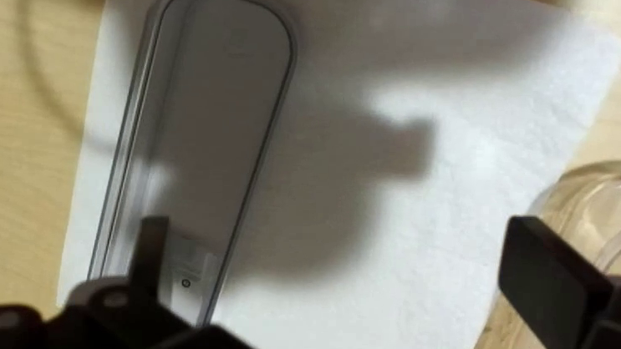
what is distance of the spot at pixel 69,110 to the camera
38.8 centimeters
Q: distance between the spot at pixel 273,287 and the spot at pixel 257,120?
11.4 centimeters
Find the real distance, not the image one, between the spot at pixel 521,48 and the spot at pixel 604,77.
4.4 centimeters
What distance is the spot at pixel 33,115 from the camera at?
39.3 centimeters
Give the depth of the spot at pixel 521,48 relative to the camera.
34.1 centimeters
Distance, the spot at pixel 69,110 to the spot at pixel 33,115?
2.8 centimeters
